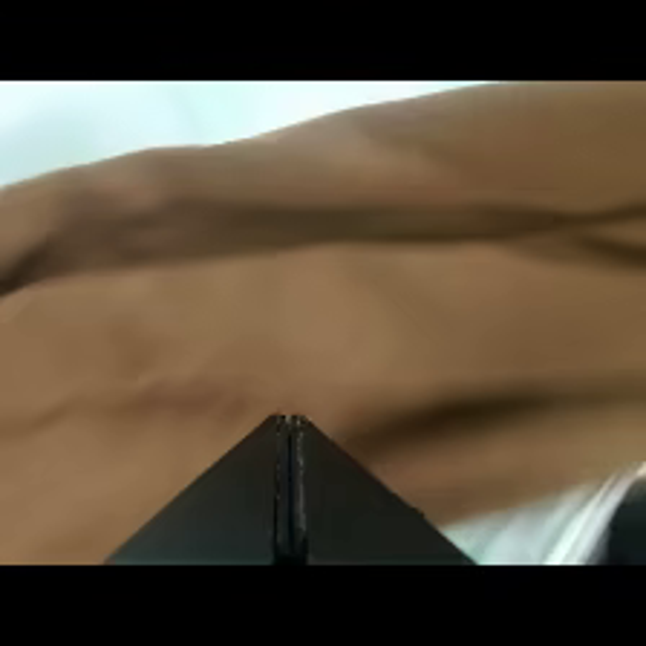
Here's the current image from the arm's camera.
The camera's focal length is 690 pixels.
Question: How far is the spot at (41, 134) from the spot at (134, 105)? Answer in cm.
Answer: 3.9 cm.

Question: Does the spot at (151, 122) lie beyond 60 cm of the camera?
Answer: No.

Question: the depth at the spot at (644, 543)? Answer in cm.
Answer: 44.8 cm.

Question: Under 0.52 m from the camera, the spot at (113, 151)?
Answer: Yes.

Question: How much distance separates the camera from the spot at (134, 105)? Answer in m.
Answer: 0.272 m.

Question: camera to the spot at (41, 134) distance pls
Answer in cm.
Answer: 25.1 cm.

